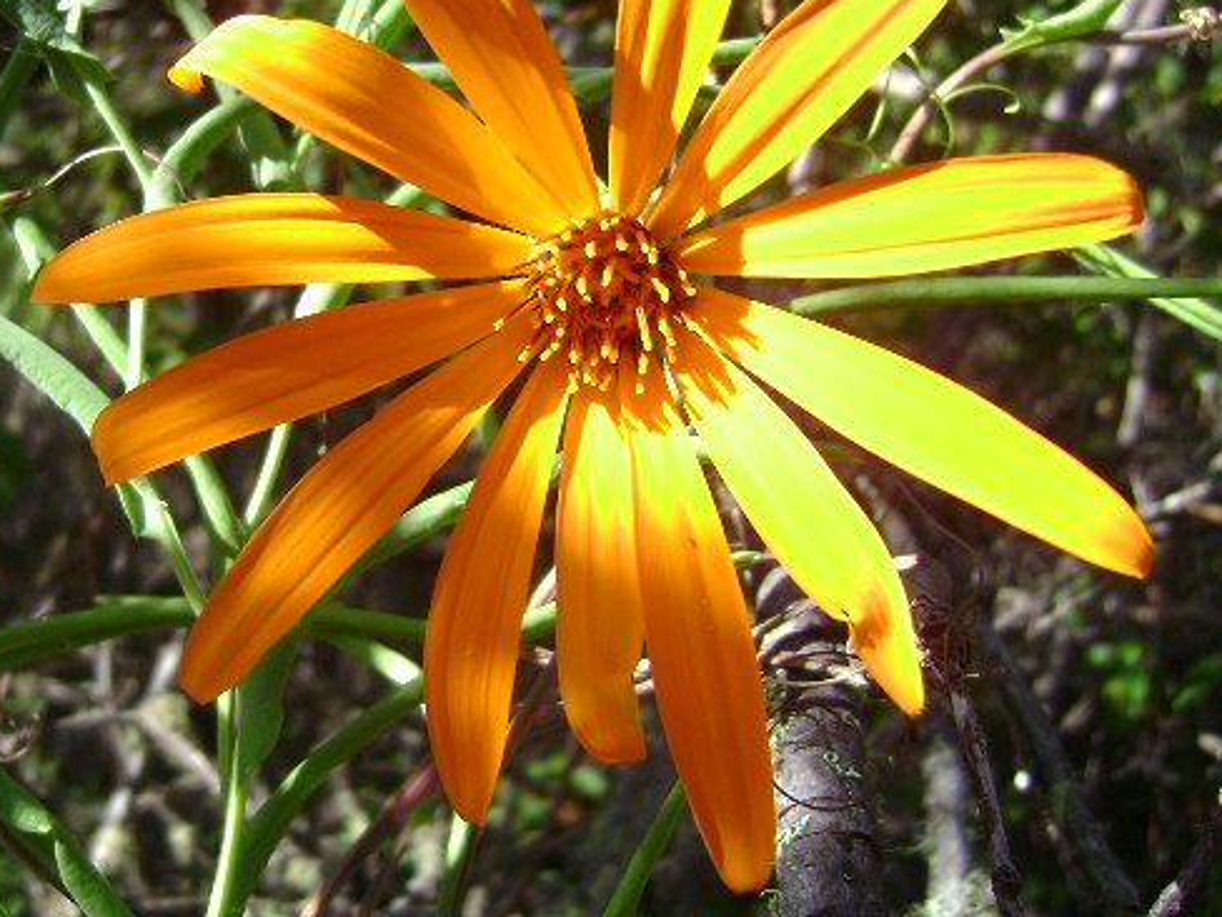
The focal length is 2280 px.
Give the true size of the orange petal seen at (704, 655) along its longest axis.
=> 4.8 centimetres
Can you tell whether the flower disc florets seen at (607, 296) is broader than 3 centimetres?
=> nope
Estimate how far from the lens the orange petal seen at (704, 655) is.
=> 21.0 centimetres
